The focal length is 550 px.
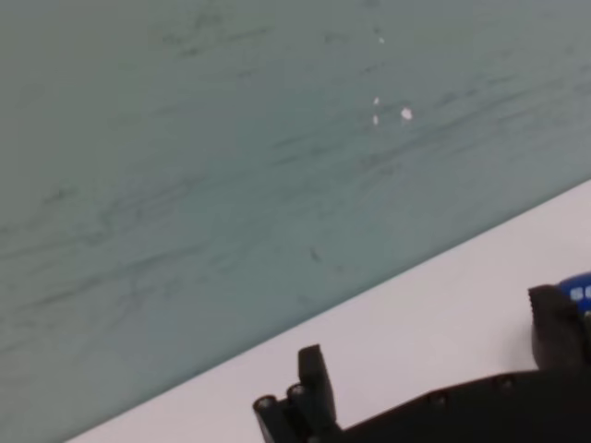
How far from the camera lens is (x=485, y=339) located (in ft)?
1.163

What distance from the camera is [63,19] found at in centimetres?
32.3

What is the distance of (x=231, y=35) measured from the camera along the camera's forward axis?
0.360 metres

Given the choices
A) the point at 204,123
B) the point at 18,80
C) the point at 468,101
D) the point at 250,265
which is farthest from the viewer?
the point at 468,101

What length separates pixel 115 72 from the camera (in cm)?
34.2

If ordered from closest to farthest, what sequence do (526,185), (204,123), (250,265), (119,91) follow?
(119,91)
(204,123)
(250,265)
(526,185)

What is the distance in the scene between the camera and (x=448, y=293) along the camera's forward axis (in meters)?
0.413

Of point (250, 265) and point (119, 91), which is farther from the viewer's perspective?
point (250, 265)

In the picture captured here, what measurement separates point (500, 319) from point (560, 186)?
0.193 m

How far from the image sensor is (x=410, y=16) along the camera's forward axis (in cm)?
40.2

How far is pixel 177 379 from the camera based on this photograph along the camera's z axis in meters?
0.416

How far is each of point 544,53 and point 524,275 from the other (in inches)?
7.33

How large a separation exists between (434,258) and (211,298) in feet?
0.615

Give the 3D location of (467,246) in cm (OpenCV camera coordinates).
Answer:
(13.7, 1.3, 46.3)

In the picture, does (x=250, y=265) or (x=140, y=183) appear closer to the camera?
(x=140, y=183)

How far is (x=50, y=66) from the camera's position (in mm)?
328

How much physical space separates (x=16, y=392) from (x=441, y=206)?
13.51 inches

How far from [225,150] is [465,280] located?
20.3 centimetres

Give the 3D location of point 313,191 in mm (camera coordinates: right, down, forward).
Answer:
(8, -30, 413)

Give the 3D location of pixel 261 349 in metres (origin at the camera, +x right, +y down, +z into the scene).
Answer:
(-0.031, 0.089, 0.422)

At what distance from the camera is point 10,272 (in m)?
0.353

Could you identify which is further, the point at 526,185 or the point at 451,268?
the point at 526,185

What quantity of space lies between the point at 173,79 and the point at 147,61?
19mm
